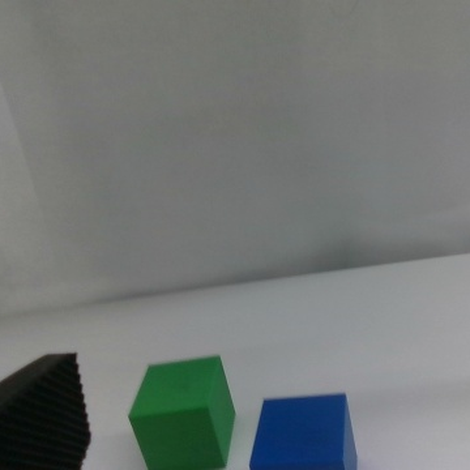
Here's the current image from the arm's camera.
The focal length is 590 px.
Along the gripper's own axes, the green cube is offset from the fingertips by 3 inches to the left, 6 inches down and 8 inches forward.
